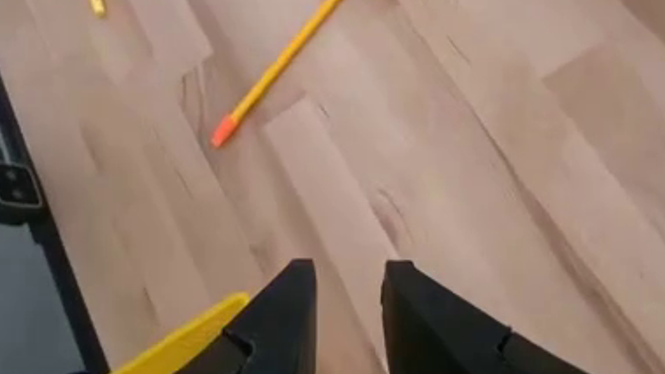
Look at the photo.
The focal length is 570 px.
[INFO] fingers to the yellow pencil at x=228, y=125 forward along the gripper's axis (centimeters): 33
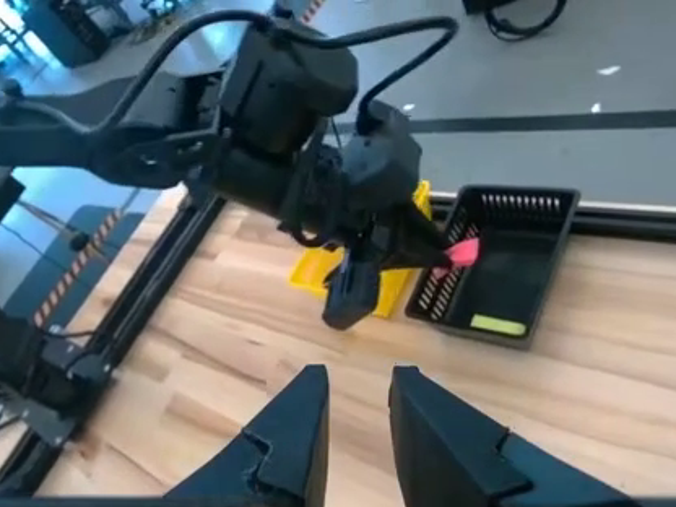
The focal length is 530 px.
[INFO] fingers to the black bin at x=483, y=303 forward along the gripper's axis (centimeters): 38
